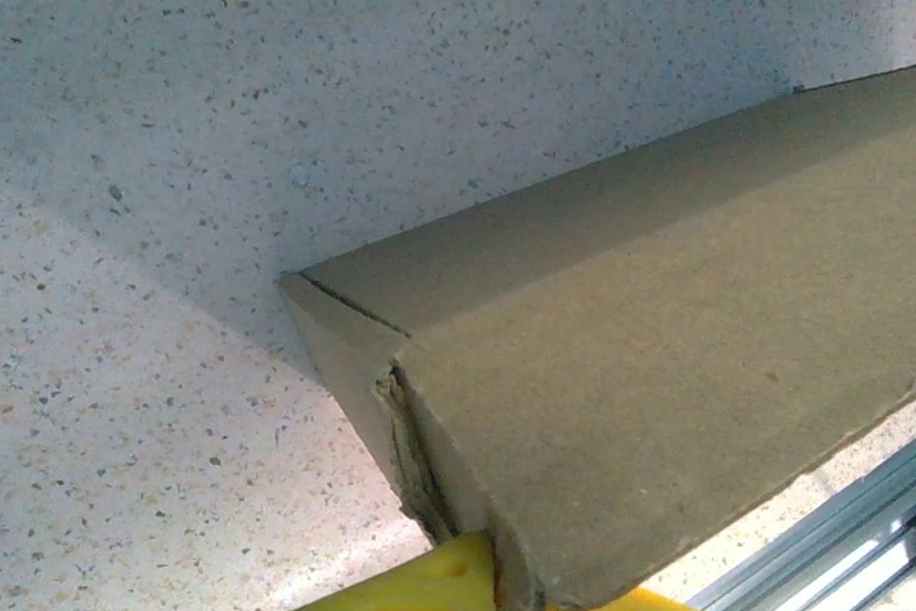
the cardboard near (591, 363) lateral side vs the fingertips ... Right.
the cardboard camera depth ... 10.0 centimetres.
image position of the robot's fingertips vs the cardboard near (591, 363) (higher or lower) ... Lower.
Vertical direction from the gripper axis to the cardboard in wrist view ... Up.
